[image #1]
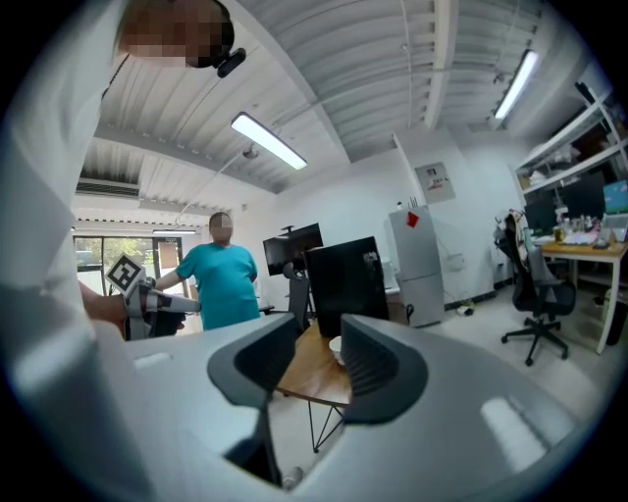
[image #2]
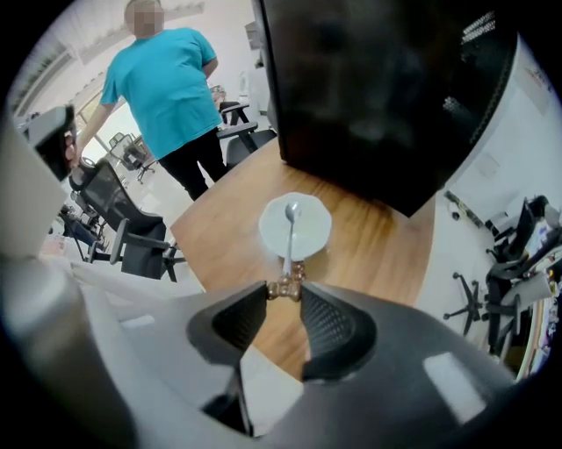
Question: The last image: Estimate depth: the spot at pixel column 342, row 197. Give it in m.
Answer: 0.30

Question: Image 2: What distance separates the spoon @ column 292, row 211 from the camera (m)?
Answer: 0.17

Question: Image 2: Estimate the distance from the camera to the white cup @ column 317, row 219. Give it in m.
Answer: 0.19

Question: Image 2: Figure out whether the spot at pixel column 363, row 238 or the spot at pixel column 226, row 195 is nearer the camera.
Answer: spot at pixel column 363, row 238

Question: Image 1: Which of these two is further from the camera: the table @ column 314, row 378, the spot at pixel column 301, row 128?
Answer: spot at pixel column 301, row 128

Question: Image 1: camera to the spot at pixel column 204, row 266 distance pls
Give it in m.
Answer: 0.84

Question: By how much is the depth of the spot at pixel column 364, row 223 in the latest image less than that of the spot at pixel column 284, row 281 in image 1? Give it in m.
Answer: 2.65

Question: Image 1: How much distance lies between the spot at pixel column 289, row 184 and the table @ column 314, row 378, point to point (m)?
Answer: 3.08

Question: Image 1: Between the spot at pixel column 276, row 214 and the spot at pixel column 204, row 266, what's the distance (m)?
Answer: 2.32

